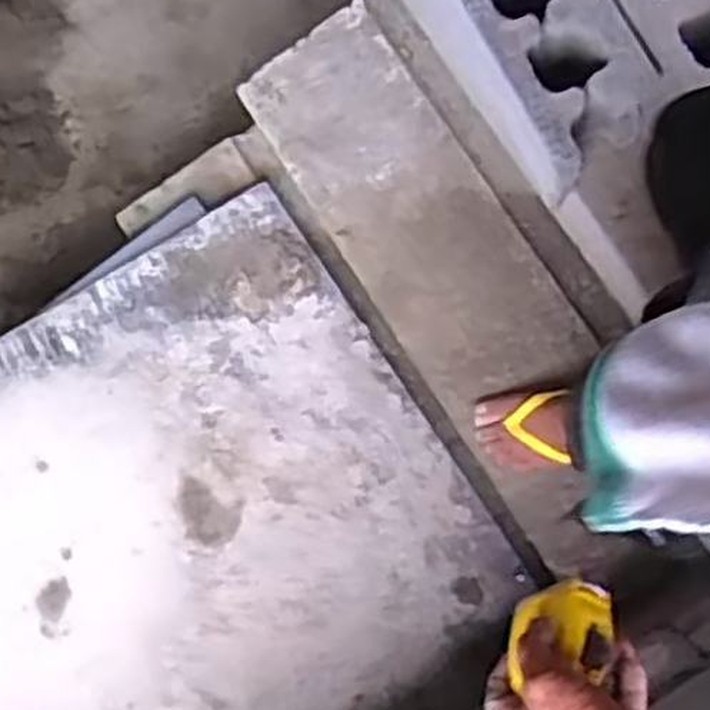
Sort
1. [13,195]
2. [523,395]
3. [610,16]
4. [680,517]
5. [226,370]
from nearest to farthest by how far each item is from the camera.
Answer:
[680,517] < [610,16] < [523,395] < [226,370] < [13,195]

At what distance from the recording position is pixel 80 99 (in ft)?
8.281

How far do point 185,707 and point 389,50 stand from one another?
1131 millimetres

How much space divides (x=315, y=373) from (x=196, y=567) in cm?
38.1

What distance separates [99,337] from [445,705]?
845 mm

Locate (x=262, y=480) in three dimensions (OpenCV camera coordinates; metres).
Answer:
(-0.158, 0.213, 1.728)

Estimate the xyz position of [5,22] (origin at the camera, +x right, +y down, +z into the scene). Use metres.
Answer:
(-0.940, -0.895, 2.641)

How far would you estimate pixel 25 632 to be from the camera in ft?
5.441

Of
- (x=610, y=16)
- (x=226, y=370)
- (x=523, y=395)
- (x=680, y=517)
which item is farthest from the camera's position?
(x=226, y=370)

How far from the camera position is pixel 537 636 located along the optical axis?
0.712 metres

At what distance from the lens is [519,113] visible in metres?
1.213

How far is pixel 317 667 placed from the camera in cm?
167.1

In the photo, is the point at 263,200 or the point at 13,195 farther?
the point at 13,195

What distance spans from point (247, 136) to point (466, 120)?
45.3 centimetres

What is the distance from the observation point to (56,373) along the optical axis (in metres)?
1.726

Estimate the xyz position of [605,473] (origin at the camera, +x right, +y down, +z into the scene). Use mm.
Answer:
(90, 42, 363)

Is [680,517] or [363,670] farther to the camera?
[363,670]

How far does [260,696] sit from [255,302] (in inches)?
25.87

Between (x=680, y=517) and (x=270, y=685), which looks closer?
(x=680, y=517)

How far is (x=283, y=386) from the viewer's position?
176.1 centimetres

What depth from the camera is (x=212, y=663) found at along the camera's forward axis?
5.472 ft

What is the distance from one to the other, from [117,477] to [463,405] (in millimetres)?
596

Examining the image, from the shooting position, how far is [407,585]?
1.713 meters
